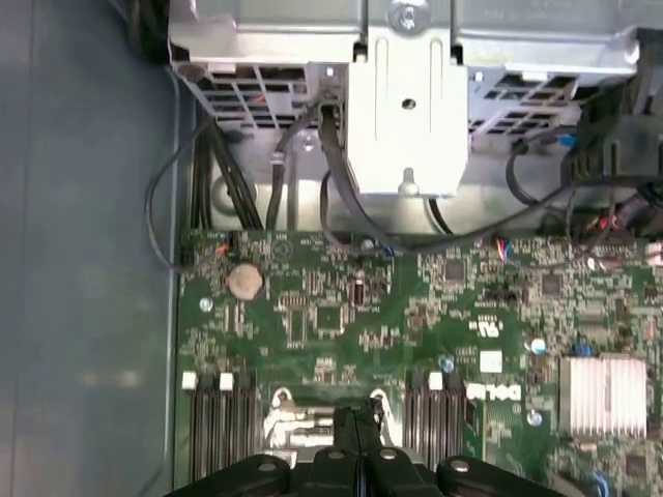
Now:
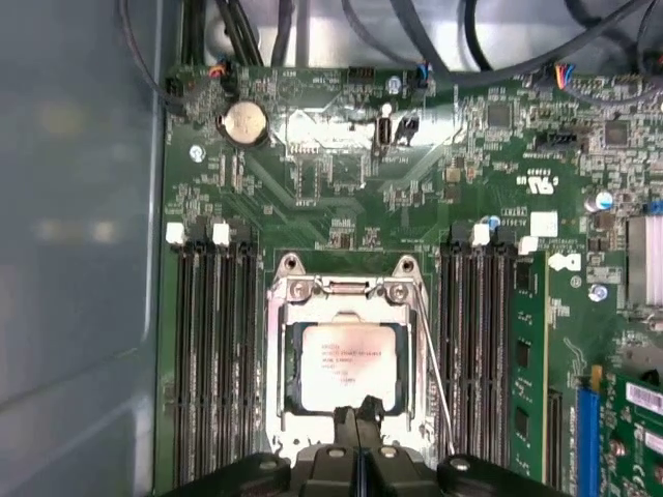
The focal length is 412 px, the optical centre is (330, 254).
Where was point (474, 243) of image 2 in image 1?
[431, 388]
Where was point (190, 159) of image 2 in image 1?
[199, 309]
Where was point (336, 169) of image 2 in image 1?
[320, 317]
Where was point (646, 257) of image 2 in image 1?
[571, 392]
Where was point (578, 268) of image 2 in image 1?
[519, 398]
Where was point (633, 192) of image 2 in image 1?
[564, 334]
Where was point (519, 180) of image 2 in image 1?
[471, 325]
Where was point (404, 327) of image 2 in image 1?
hidden
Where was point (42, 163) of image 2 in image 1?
[97, 383]
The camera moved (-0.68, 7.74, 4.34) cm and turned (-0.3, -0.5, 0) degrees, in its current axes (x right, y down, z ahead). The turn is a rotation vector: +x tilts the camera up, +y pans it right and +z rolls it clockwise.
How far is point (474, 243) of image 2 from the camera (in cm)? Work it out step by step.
In image 1: (431, 388)
Lens distortion: small
With the camera's turn undone = (431, 388) rotated by (0.3, 0.5, 0) degrees = (435, 386)
Shift in y = 386 - 243 = 143 px
Pixels from centre = 386 - 254 = 132 px
Depth = (focal length · move down - pixels from centre · move ahead) / shift = (412 · 7.74 - 132 · 4.34) / 143 = (3188.88 - 572.88) / 143 = 2616 / 143 = 18.3 cm
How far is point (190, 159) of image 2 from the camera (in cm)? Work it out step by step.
In image 1: (199, 309)
Lens distortion: small
With the camera's turn undone = (199, 309) rotated by (0.3, 0.5, 0) degrees = (203, 307)
Shift in y = 307 - 159 = 148 px
Pixels from centre = 307 - 254 = 53 px
Depth = (focal length · move down - pixels from centre · move ahead) / shift = (412 · 7.74 - 53 · 4.34) / 148 = (3188.88 - 230.02) / 148 = 2958.86 / 148 = 20.0 cm
